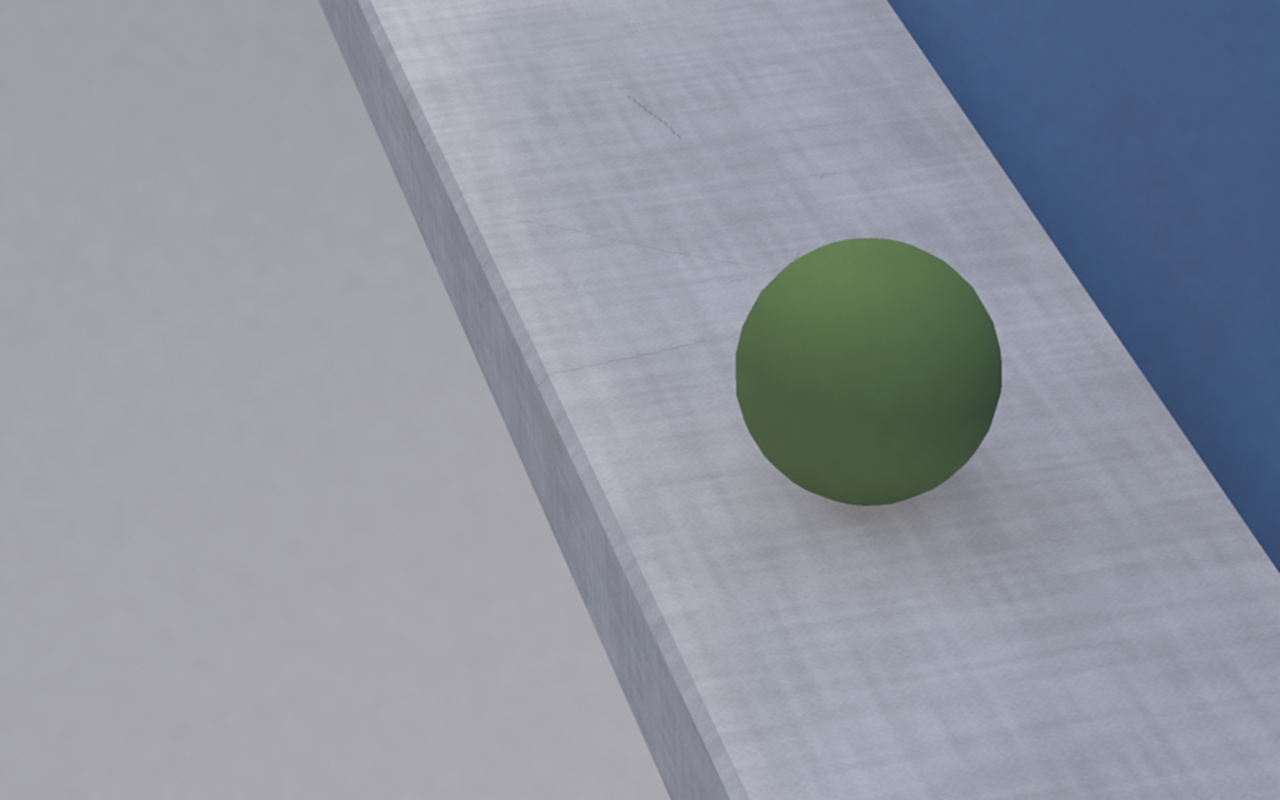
Question: Is the ball located at (x=868, y=371) located more distant from the camera compared to the surface at (x=135, y=36)? Reply YES or NO.
Answer: NO

Question: Are the camera and the surface at (x=813, y=445) separated by more than 40 centimetres? Reply YES or NO.
Answer: YES

Question: Could you check if the surface at (x=949, y=408) is closer to the camera than 120 centimetres? Reply YES or NO.
Answer: YES

Question: Where along the depth axis is the surface at (x=914, y=585), counting from the camera? Reply in plain English.
Answer: Looks like 55.9 centimetres.

Question: Is the surface at (x=592, y=729) nearer the camera than the surface at (x=775, y=293) is? Reply YES or NO.
Answer: NO

Question: Quick one: depth of the surface at (x=945, y=419)? Reply in plain English.
Answer: I'd say 55.8 centimetres.

Question: What's the straight distance from the surface at (x=949, y=408) over to the ball located at (x=868, y=371)? Reply in plain English.
Answer: Just about 1.5 centimetres.

